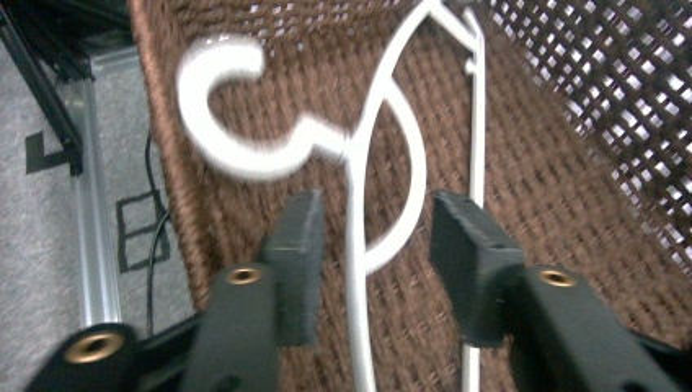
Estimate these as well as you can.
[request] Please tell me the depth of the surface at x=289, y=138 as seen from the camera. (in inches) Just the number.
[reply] 10.2
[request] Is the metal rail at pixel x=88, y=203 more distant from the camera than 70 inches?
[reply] no
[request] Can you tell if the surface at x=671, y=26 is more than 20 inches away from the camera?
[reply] no
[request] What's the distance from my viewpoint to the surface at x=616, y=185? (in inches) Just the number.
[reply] 9.9
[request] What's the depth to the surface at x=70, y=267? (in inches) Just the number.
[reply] 37.4
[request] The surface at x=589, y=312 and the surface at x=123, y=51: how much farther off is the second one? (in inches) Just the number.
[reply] 46.3
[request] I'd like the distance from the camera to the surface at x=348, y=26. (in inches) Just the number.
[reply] 11.8
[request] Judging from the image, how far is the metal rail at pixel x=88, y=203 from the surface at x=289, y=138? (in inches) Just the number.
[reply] 41.0
